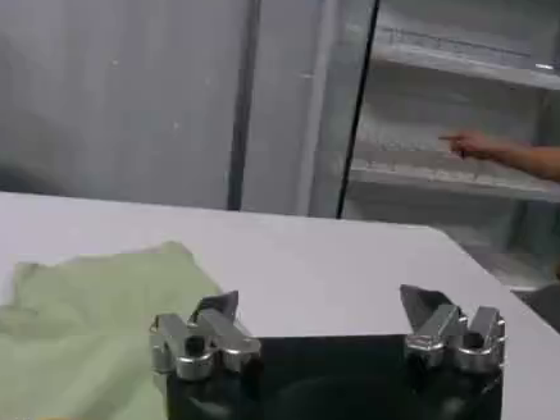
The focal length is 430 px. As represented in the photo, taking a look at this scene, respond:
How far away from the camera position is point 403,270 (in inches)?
20.95

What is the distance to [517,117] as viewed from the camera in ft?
5.541

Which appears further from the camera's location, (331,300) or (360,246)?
(360,246)

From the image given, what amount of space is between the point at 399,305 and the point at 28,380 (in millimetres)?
338

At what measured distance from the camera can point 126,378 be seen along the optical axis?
0.318m

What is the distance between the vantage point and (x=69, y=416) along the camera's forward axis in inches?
11.02

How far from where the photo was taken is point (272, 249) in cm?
54.9

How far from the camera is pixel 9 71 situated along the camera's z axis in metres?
1.722

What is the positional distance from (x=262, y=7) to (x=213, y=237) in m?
1.458

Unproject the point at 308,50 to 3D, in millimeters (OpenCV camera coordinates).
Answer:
(123, -678, 1800)

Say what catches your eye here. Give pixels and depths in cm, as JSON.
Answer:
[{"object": "shirt", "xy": [62, 332], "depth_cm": 35.3}]

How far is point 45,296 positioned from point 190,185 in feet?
5.136

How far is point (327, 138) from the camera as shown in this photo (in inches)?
58.43

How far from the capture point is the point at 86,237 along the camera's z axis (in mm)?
515

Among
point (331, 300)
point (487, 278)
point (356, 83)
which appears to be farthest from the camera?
point (356, 83)

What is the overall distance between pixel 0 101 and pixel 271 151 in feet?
3.598

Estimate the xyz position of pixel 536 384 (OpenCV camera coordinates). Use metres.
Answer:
(0.224, 0.153, 0.352)

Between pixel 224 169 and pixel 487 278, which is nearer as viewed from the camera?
pixel 487 278
